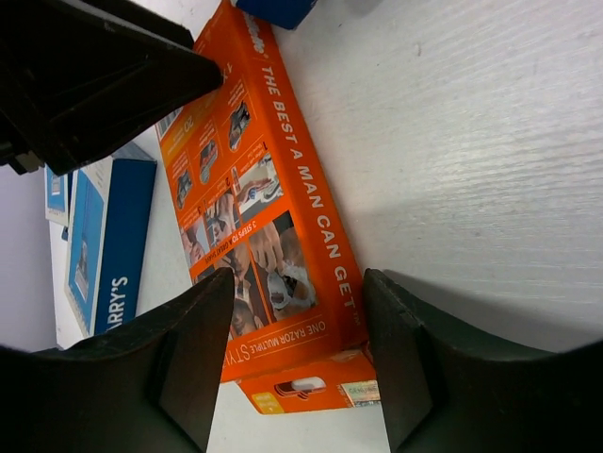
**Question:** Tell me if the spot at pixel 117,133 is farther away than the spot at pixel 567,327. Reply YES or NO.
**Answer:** YES.

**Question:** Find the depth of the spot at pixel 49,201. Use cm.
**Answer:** 45.2

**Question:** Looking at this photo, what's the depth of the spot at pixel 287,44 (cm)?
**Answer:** 18.2

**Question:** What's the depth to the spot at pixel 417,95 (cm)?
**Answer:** 13.3

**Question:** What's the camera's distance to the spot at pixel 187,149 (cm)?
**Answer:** 20.8

